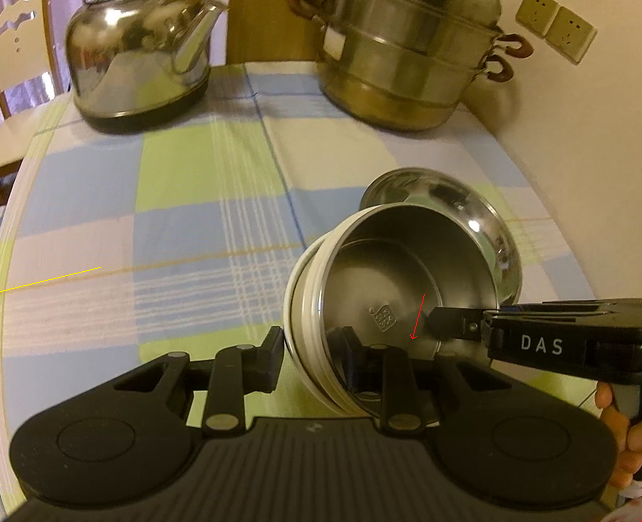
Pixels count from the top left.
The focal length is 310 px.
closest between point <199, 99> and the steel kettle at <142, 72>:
the steel kettle at <142, 72>
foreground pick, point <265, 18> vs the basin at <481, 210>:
the basin at <481, 210>
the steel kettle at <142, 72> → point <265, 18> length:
27.1cm
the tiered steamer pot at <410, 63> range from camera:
33.6cm
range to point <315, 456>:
5.1cm
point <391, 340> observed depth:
17.2cm
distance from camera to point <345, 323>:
16.6cm
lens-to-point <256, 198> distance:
33.7cm
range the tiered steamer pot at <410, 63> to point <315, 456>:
42.7cm
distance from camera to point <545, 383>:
28.4cm
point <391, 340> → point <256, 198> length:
23.1cm
